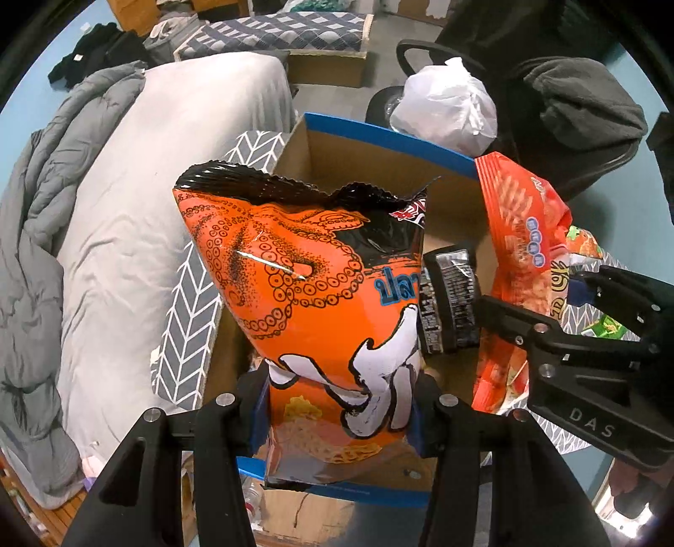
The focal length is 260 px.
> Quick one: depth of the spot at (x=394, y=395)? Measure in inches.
Maybe 3.1 in.
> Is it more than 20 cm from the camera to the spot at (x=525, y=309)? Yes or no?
No.
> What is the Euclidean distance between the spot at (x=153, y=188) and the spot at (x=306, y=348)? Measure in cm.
Straight line: 77.6 cm.
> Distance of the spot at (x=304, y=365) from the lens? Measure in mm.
Roughly 76 mm from the viewpoint.
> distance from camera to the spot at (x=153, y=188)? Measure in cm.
Its depth is about 57.5 cm.
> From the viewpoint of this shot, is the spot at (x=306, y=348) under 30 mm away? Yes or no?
No.
